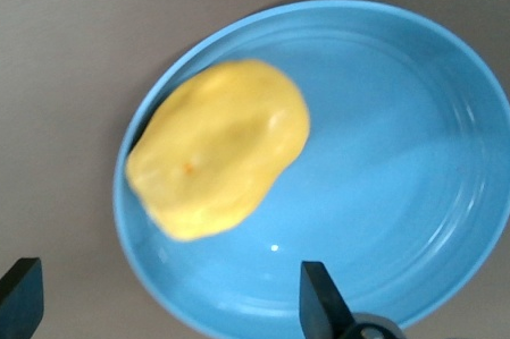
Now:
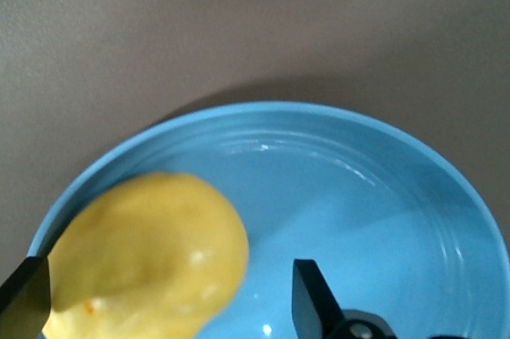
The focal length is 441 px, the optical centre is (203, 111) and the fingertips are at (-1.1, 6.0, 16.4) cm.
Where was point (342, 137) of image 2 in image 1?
[383, 33]
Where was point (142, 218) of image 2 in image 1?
[227, 90]
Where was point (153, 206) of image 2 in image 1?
[234, 81]
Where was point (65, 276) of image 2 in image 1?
[163, 145]
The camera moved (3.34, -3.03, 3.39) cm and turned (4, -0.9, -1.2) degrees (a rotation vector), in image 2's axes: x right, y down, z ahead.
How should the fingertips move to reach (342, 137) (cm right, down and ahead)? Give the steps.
Same point in image 1: (383, 33)
Lens distortion: small
With the camera's turn undone = (383, 33) rotated by (-4, 0.9, 1.2) degrees = (391, 68)
Disparity in y = 68 - 137 = -69 px
Pixels from centre = 68 - 111 = -43 px
Depth = (focal length * move down - pixels from centre * move ahead) / disparity = (441 * (-3.03) - (-43) * 3.39) / (-69) = (-1336.23 - (-145.77)) / (-69) = -1190.46 / (-69) = 17.3 cm
Right of the camera = (x - centre x) * depth / focal length = (342 - 203) * 17.3 / 441 = 5.5 cm
Down from the camera = (y - centre y) * depth / focal length = (137 - 111) * 17.3 / 441 = 1.0 cm
From the fingertips = (right, down, depth) - fingertips = (5.5, 1.0, 17.3) - (-1.1, 6.0, 16.4) = (6.6, -5.0, 0.9) cm
Between the fingers? no
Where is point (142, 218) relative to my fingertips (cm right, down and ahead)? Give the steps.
Same point in image 1: (227, 90)
Lens distortion: small
With the camera's turn undone = (227, 90) rotated by (-4, 0.9, 1.2) degrees = (234, 121)
Disparity in y = 121 - 218 = -97 px
Pixels from centre = 121 - 111 = 10 px
Depth = (focal length * move down - pixels from centre * move ahead) / disparity = (441 * (-3.03) - 10 * 3.39) / (-97) = (-1336.23 - 33.9) / (-97) = -1370.13 / (-97) = 14.1 cm
Right of the camera = (x - centre x) * depth / focal length = (142 - 203) * 14.1 / 441 = -2.0 cm
Down from the camera = (y - centre y) * depth / focal length = (218 - 111) * 14.1 / 441 = 3.4 cm
From the fingertips = (right, down, depth) - fingertips = (-2.0, 3.4, 14.1) - (-1.1, 6.0, 16.4) = (-0.9, -2.6, -2.3) cm
Between the fingers? no
